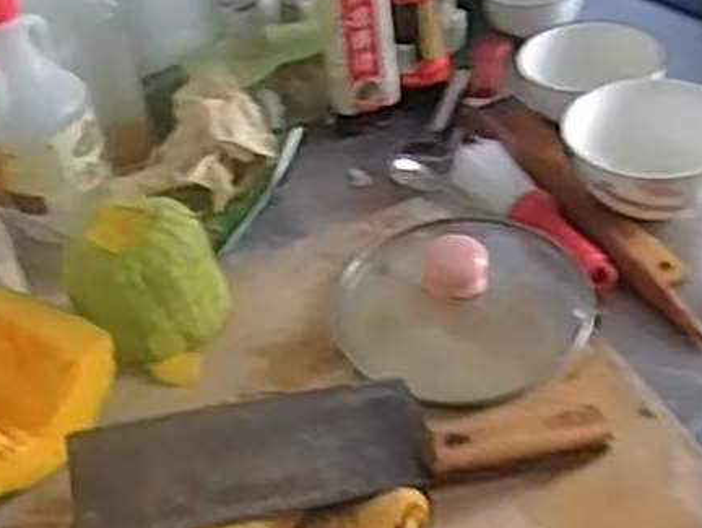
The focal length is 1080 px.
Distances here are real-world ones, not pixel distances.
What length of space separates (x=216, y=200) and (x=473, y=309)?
0.805ft

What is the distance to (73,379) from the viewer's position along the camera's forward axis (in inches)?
28.12

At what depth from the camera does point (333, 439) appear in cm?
65.3

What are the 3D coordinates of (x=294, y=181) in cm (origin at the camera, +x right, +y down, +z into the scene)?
(-5.0, -7.5, 98.0)

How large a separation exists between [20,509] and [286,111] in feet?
1.44

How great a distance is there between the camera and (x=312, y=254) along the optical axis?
2.830ft

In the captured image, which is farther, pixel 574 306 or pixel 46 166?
pixel 46 166

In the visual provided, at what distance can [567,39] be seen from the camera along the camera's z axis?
3.094 feet

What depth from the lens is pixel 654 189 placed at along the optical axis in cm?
81.3

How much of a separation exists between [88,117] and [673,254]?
48.3 centimetres

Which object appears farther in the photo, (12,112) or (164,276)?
(12,112)

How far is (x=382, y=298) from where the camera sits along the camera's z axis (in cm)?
79.3

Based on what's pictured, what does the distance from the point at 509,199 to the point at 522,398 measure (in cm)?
18.8

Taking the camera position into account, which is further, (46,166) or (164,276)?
(46,166)

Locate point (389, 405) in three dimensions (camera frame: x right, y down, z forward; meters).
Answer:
(0.024, 0.086, 0.675)

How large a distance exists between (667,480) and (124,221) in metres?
0.41

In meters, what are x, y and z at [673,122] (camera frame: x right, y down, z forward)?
(0.266, -0.116, 0.869)

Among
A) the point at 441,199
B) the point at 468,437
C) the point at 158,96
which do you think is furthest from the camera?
the point at 158,96

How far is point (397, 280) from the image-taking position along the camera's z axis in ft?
2.62

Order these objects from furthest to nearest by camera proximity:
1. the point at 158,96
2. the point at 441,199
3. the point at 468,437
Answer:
the point at 158,96
the point at 441,199
the point at 468,437

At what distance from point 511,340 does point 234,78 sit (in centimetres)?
37.3

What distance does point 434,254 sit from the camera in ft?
2.47

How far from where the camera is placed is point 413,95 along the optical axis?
1009 millimetres
